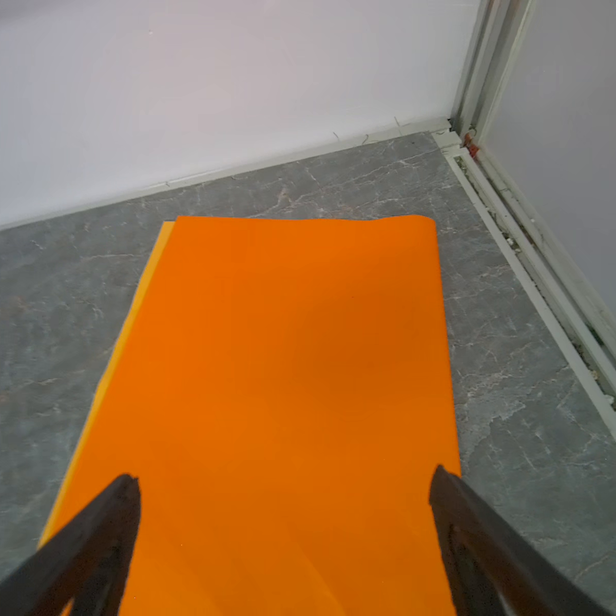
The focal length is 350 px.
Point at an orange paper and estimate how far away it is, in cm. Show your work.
Location: (284, 347)
Edges: (89, 415), (455, 415)
Span in pixels = 455 − 89 = 366 px
True span ≈ 27.4 cm
Distance = focal length × true span ÷ span in pixels = 350 × 27.4 ÷ 366 = 26.2 cm
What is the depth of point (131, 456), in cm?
25.2
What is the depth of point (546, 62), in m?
0.294
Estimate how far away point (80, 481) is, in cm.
24.8
